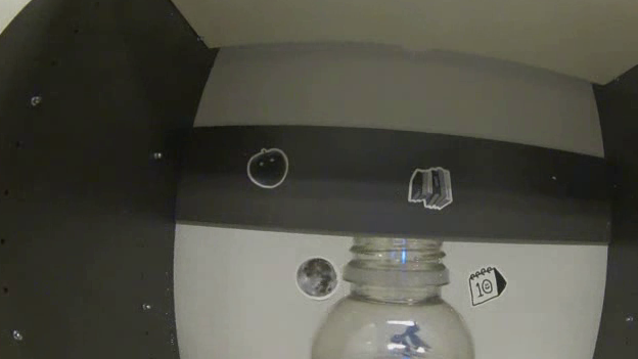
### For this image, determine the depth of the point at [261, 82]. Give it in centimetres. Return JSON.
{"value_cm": 33.4}

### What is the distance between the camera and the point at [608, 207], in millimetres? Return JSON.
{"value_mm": 257}

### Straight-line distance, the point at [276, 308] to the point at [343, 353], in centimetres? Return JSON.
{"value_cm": 21.2}

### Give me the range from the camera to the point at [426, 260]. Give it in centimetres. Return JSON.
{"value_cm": 10.3}

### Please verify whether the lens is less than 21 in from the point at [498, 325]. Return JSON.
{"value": true}

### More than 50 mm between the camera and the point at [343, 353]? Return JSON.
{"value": true}

